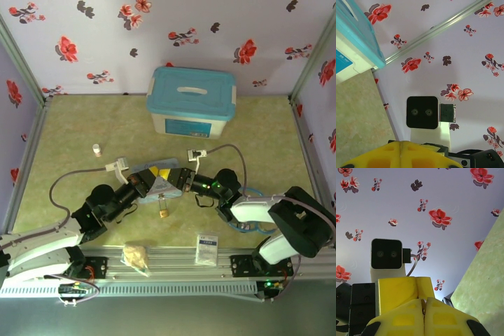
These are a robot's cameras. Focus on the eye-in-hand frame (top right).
Does the teal lid at column 358, row 32 appear on the right-hand side relative to the gripper?
Answer:
No.
Question for the scene: gripper goes 20cm ahead in its facing direction — is the teal lid at column 358, row 32 still beyond it?
Answer:
Yes.
State the up/down offset of the teal lid at column 358, row 32 from the gripper's pointing line in the gripper frame. Answer in a sentence.
Answer:
For the arm to point straight at the teal lid at column 358, row 32, its up/down shift in the gripper's own frame is 2.2cm up.
